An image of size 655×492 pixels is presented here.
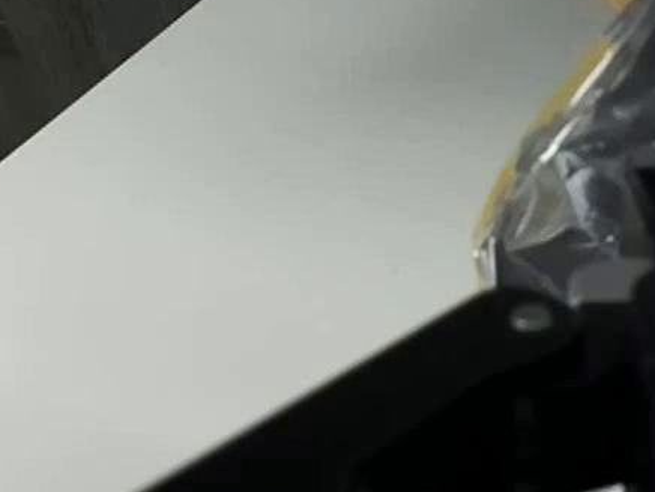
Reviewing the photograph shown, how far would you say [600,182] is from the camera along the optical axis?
167mm

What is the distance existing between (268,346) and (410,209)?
14.7cm

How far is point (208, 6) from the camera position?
44.63 inches

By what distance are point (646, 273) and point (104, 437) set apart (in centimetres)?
59.6

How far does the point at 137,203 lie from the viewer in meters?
0.881

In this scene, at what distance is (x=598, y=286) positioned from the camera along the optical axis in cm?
15.8

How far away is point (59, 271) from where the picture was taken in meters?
0.835

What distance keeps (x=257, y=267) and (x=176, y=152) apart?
0.187 meters

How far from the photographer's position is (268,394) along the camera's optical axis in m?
0.683

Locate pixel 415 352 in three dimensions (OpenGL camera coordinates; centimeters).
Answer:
(0.9, -1.1, -11.5)

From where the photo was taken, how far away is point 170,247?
0.824 meters

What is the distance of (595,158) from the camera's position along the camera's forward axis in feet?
0.557

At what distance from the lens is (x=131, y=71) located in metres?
1.060

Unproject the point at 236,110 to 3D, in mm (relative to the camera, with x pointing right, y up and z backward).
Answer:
(-76, 117, -956)

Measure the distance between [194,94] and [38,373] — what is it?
332mm

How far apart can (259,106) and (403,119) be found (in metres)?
0.141

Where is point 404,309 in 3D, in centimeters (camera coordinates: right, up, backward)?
(5.0, -4.0, -70.7)
